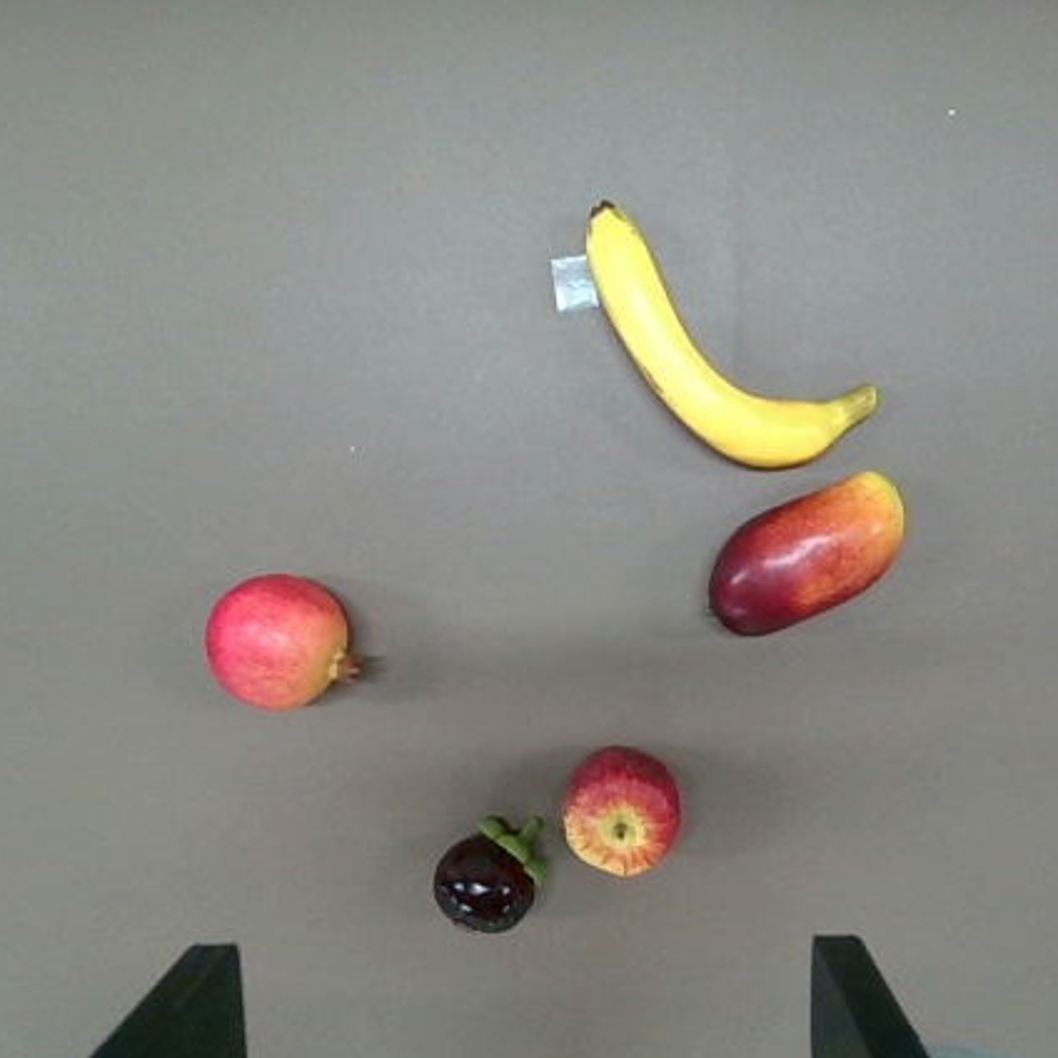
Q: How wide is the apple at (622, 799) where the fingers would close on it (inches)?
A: Maybe 2.6 in.
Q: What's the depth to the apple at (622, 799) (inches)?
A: I'd estimate 21.5 in.
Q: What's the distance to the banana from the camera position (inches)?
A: It's about 20.8 in away.
